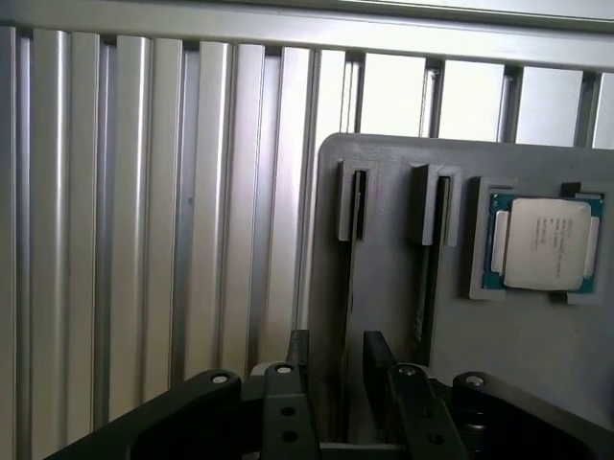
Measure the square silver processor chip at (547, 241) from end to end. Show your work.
Physical size ≈ 4.2 cm
Edges: (542, 289), (552, 200)
Apparent size = √((552 − 542)² + (289 − 200)²) = 90 px
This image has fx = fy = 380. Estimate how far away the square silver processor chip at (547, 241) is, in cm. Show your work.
Depth = focal length × physical size / apparent size = 380 × 4.2 / 90 = 17.7 cm
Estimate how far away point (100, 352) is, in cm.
19.6
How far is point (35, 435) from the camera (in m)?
0.20
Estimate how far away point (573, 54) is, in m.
0.19
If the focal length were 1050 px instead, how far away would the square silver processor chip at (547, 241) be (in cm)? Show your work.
Depth = focal length × physical size / apparent size = 1050 × 4.2 / 90 = 49.0 cm
